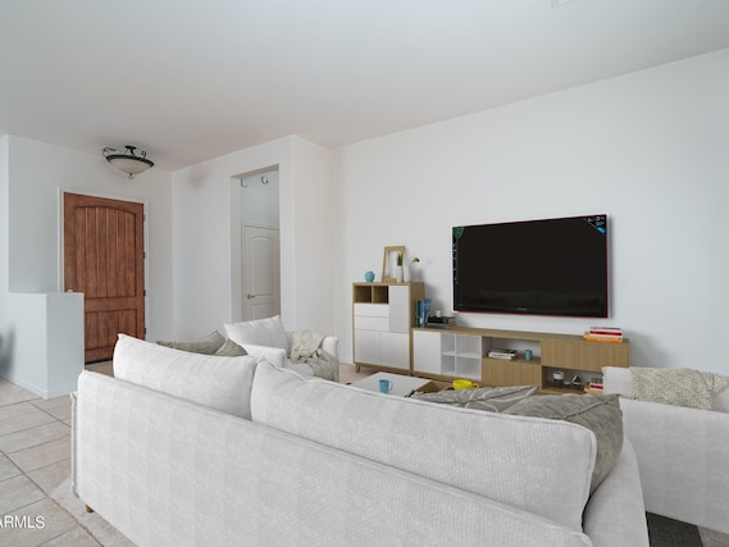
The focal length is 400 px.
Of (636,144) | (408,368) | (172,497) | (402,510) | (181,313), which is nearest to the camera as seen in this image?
(402,510)

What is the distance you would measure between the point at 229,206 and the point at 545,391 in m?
4.10

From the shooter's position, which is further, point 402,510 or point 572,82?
point 572,82

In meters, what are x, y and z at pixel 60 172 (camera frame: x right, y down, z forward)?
(-3.57, -1.19, 4.68)

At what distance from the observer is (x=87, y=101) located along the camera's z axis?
3516mm

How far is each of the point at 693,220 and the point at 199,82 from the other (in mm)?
3976

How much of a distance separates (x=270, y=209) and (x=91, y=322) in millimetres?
2745

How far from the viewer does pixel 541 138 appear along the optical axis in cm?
365

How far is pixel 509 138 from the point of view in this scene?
3806 millimetres

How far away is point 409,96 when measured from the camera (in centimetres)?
358

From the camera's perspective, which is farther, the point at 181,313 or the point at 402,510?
the point at 181,313

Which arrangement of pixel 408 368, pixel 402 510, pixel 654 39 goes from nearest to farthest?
pixel 402 510
pixel 654 39
pixel 408 368

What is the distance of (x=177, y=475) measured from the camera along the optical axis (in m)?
1.25

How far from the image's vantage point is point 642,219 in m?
3.23

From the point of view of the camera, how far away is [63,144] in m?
4.59

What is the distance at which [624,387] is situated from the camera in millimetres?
2012

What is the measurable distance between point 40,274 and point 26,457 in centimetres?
286

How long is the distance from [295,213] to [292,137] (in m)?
0.84

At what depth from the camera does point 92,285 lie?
4975 mm

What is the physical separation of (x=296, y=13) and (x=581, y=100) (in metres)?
2.51

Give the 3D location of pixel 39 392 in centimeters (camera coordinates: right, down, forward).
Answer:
(-301, 110, 368)

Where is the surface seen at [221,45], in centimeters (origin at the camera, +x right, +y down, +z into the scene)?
(-97, -154, 269)
